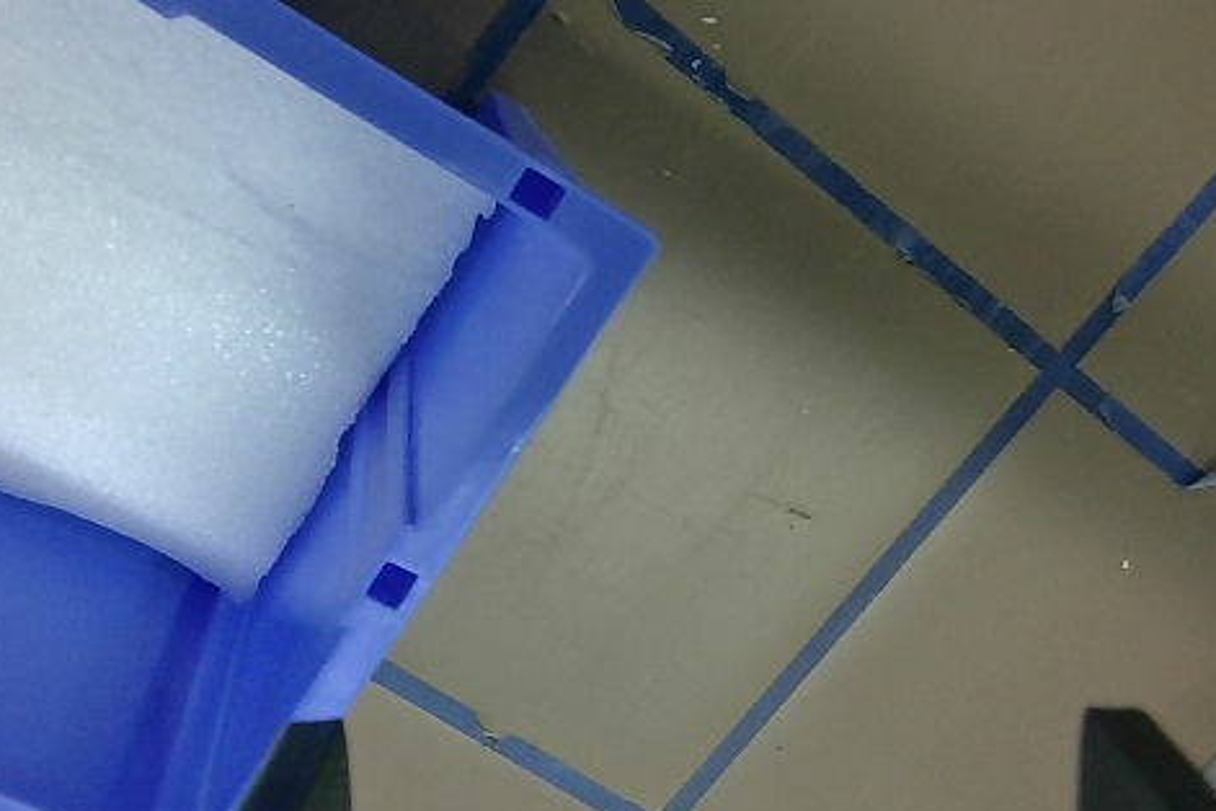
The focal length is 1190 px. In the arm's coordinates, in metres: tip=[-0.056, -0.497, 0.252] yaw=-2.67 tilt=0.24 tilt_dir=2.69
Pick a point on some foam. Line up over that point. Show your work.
Foam: pixel (101, 269)
Going straight down, the gripper lands at: (536, 267)
Error right in the picture ≈ -0.131 m
Error up in the picture ≈ 0.014 m
Picture right, in the arm's axes = (cos(yaw), sin(yaw)) = (cos(-2.67), sin(-2.67)) = (-0.891, -0.454)
Picture up, in the arm's axes = (-sin(yaw), cos(yaw)) = (0.454, -0.891)
Move = error right × picture right + error up × picture up = -0.131 × (-0.891, -0.454) + 0.014 × (0.454, -0.891) = (0.123, 0.047) m
Target = tip + move = (-0.056, -0.497) + (0.123, 0.047) = (0.067, -0.450) m
Length of the move = √(0.123² + 0.047²) = 0.132 m
Already lined up (within 0.02 m)? 0.132 ≥ 0.02, so no
